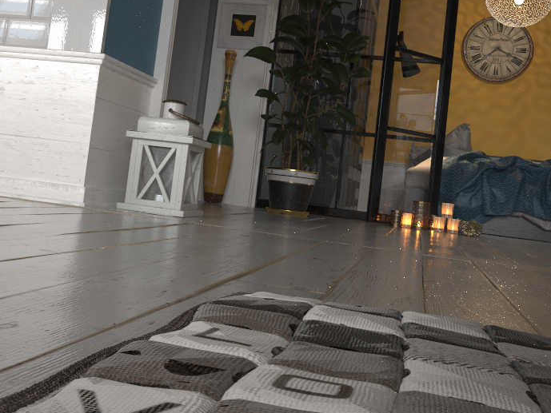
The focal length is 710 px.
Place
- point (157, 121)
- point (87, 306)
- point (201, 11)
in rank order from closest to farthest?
point (87, 306) < point (157, 121) < point (201, 11)

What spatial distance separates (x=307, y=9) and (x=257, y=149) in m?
1.15

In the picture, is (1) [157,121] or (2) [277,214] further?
(2) [277,214]

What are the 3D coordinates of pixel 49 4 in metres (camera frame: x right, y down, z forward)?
(-0.89, -0.80, 2.70)

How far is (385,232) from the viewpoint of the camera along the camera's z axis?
379 centimetres

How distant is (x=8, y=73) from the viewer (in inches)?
109

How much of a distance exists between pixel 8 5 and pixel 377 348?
2.55 m

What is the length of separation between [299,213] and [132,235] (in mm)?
2870

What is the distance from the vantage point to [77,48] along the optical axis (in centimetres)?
268

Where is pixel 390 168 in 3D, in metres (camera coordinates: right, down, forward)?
(0.79, -0.26, 4.88)

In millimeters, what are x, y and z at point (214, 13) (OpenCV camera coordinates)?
(-489, -1554, 5583)

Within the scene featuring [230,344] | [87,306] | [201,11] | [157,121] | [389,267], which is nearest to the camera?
[230,344]

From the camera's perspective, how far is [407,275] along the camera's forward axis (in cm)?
161

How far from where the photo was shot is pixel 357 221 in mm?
4920

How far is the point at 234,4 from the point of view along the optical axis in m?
5.29

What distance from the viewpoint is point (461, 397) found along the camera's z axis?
534mm

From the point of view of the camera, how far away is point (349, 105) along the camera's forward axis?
5277 mm

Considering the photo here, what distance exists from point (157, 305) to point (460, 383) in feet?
1.39

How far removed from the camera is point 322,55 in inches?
209

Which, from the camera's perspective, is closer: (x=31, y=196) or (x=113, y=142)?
(x=31, y=196)

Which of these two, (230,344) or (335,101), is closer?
(230,344)

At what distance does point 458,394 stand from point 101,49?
239cm

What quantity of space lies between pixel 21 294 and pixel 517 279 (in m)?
1.39
